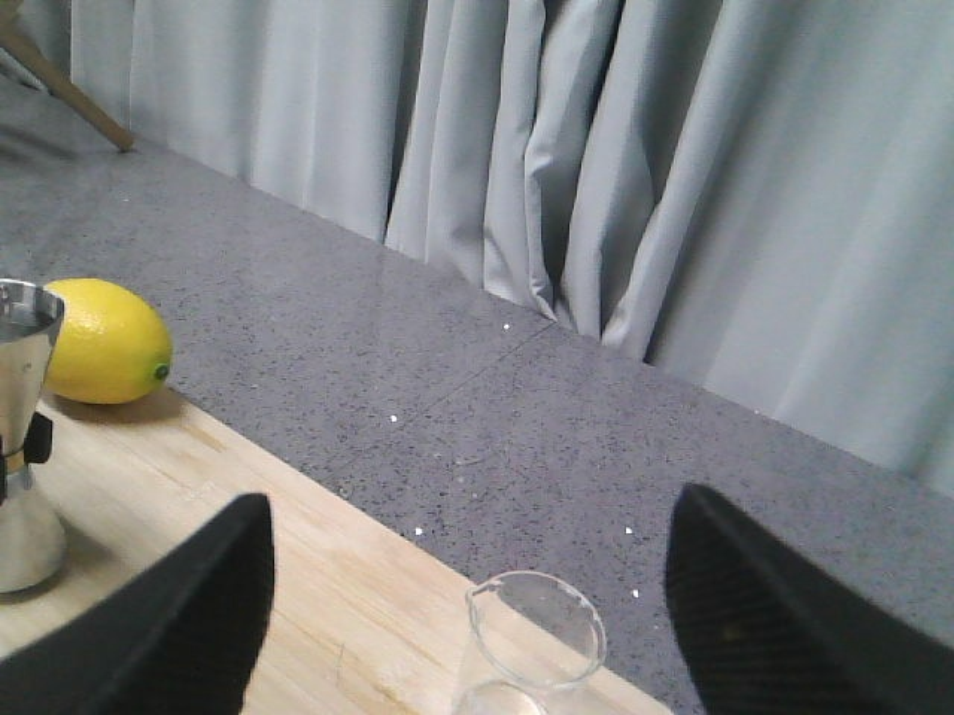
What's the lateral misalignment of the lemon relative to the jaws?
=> 7.3 inches to the left
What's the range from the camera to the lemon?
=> 14.7 inches
